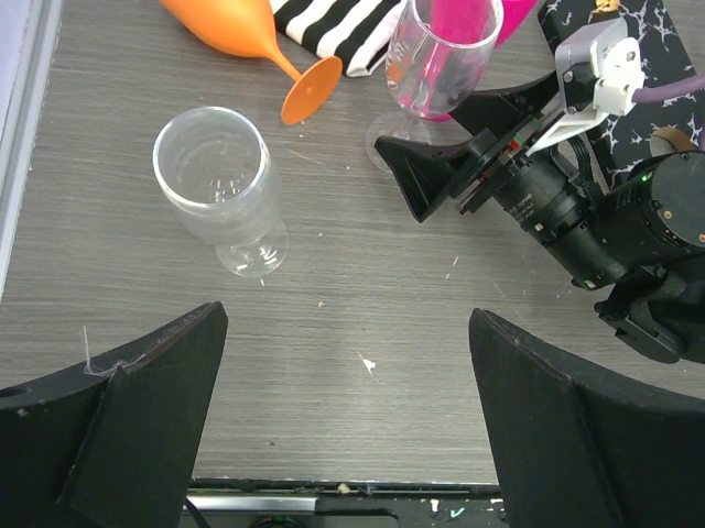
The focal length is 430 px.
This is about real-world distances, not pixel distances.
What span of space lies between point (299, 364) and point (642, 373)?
32.9cm

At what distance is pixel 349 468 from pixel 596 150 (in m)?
0.402

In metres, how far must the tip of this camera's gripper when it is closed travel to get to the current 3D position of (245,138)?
0.139

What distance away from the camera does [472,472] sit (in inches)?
14.89

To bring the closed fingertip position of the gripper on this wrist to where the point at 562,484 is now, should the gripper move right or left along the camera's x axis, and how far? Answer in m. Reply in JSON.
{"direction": "right", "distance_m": 0.044}

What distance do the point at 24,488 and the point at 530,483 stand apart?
9.7cm

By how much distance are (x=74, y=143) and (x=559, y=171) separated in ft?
1.378

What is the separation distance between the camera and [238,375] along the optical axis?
14.73 inches

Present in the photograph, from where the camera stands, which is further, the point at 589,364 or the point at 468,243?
the point at 468,243

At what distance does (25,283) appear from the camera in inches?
14.61

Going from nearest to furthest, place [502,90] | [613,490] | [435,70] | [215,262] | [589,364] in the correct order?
1. [613,490]
2. [589,364]
3. [435,70]
4. [502,90]
5. [215,262]

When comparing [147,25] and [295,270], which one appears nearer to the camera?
[295,270]

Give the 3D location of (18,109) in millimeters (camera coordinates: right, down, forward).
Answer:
(-318, -149, 406)

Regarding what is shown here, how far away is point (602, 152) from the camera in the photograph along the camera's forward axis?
445mm

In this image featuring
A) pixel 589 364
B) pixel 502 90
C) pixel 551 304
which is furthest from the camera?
pixel 551 304

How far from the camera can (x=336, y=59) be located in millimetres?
377

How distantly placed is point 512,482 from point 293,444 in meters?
0.291

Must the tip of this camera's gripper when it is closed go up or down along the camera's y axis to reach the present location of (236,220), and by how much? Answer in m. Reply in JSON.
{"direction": "up", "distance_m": 0.042}

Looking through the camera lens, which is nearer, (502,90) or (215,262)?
(502,90)

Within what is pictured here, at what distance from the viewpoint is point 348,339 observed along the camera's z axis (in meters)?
0.390

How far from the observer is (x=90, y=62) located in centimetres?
41.7

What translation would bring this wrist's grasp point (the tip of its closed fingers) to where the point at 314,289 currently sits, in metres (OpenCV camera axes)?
(-0.032, 0.005, 0.246)

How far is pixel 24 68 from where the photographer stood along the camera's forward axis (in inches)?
16.38

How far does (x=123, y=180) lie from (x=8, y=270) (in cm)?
12.3

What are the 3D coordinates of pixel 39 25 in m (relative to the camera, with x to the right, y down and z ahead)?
(-0.312, -0.240, 0.426)

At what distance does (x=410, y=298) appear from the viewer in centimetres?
40.3

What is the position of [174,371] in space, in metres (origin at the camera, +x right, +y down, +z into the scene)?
(-0.044, 0.026, 0.106)
